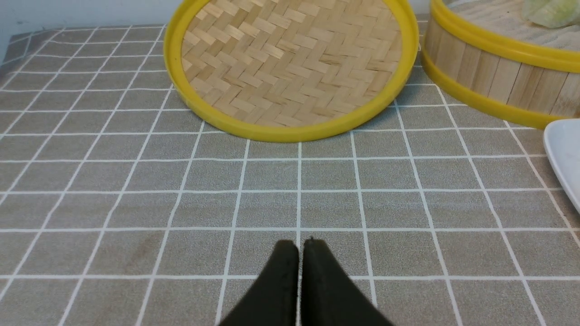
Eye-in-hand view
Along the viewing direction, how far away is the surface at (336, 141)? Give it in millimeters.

370 mm

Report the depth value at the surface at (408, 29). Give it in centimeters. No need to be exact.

42 cm

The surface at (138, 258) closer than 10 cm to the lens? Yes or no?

no

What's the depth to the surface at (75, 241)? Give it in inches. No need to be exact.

11 in

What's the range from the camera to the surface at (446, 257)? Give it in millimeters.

275 mm

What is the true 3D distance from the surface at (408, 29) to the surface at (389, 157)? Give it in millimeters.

150 mm

